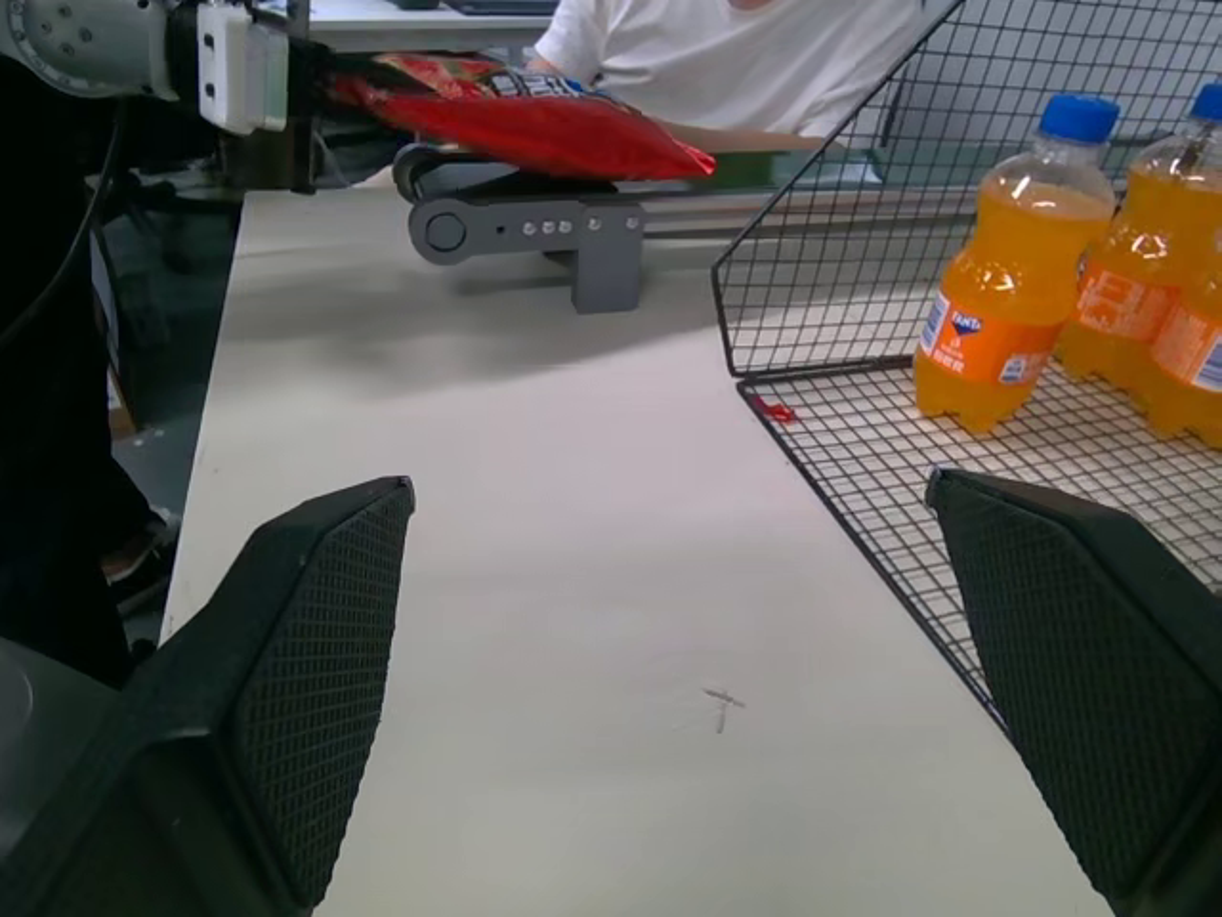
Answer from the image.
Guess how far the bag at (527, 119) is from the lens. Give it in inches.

~16.2in.

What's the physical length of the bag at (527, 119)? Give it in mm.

~204mm.

